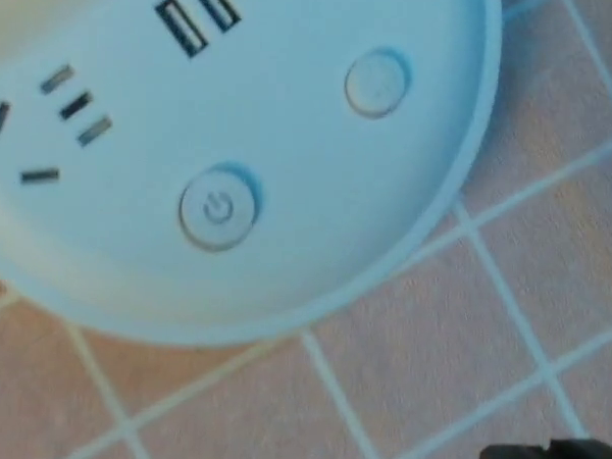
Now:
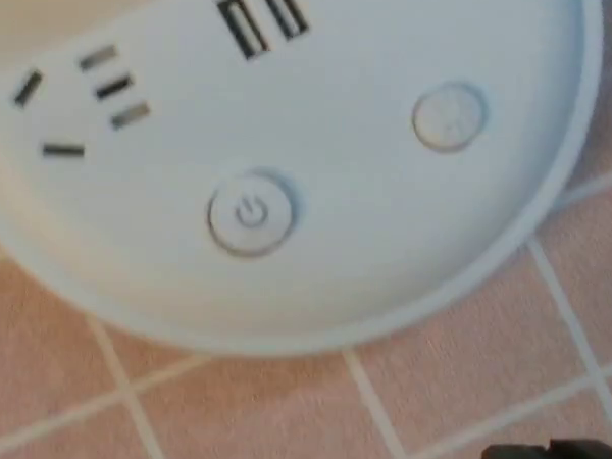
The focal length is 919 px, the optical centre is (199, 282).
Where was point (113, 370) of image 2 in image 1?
[111, 409]
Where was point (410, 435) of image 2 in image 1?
[385, 444]
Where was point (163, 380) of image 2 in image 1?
[155, 414]
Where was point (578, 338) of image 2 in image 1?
[521, 340]
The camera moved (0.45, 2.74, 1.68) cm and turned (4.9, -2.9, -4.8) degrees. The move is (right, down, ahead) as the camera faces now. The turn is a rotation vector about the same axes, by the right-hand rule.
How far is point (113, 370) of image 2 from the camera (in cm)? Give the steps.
In image 1: (111, 409)
Lens distortion: small
With the camera's turn undone = (111, 409) rotated by (-4.9, 2.9, 4.8) degrees = (143, 484)
Parallax in y = 484 - 370 = 114 px
Pixels from centre = 484 - 282 = 202 px
Depth = (focal length * move down - pixels from centre * move ahead) / parallax = (919 * 2.74 - 202 * 1.68) / 114 = (2518.06 - 339.36) / 114 = 2178.7 / 114 = 19.1 cm
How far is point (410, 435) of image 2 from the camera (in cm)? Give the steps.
In image 1: (385, 444)
Lens distortion: small
With the camera's turn undone = (385, 444) rotated by (-4.9, 2.9, 4.8) degrees = (420, 546)
Parallax in y = 546 - 435 = 111 px
Pixels from centre = 546 - 282 = 264 px
Depth = (focal length * move down - pixels from centre * move ahead) / parallax = (919 * 2.74 - 264 * 1.68) / 111 = (2518.06 - 443.52) / 111 = 2074.54 / 111 = 18.7 cm
